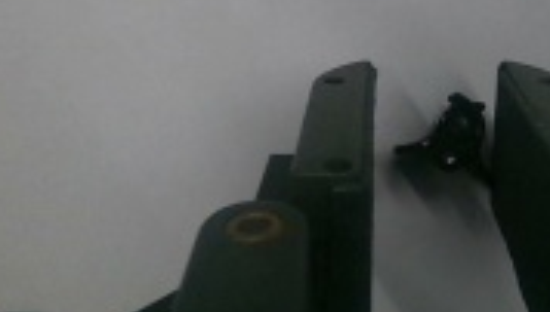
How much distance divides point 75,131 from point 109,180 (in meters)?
0.010

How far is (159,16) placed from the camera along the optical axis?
0.387 feet

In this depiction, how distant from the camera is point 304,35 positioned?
115 millimetres

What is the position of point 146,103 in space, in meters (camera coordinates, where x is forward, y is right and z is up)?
(0.118, -0.021, 0.009)

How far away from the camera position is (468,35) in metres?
0.112

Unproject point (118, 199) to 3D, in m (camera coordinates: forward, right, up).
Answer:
(0.118, -0.025, -0.007)

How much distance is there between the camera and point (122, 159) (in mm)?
118

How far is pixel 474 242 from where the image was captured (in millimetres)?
112

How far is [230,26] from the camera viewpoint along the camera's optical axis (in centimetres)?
11.6

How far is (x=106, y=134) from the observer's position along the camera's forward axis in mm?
118

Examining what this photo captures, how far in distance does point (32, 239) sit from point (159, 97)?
31 millimetres

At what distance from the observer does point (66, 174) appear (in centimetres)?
11.9

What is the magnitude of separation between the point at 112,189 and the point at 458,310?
0.061 m

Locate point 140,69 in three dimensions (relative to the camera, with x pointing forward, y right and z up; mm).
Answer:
(118, -23, 15)

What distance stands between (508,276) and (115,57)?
0.076 m

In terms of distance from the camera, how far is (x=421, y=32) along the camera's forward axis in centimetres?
11.3

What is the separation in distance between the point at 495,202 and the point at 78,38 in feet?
0.250
